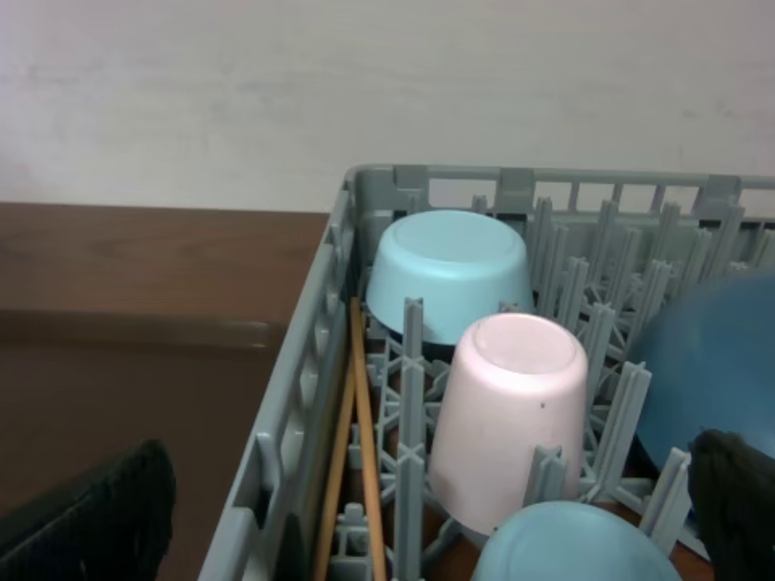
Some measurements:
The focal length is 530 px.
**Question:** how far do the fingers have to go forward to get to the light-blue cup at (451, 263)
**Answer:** 22.4 centimetres along the approach axis.

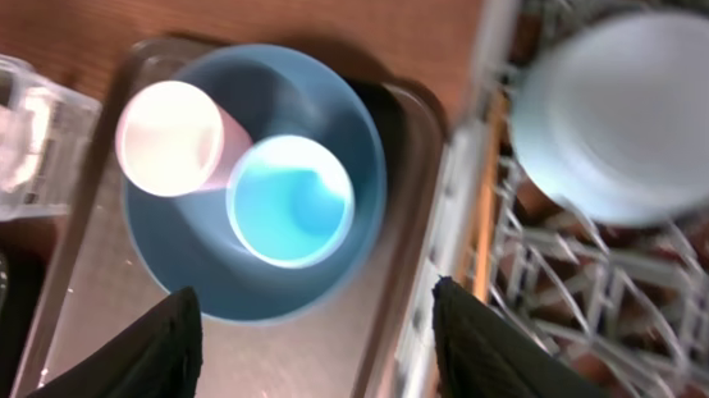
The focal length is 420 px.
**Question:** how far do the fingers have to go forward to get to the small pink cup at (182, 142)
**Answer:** 18.5 centimetres along the approach axis.

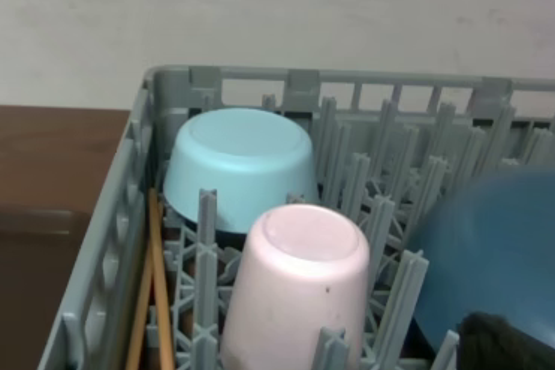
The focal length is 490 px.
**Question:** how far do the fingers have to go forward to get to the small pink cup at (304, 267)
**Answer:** 10.2 centimetres along the approach axis.

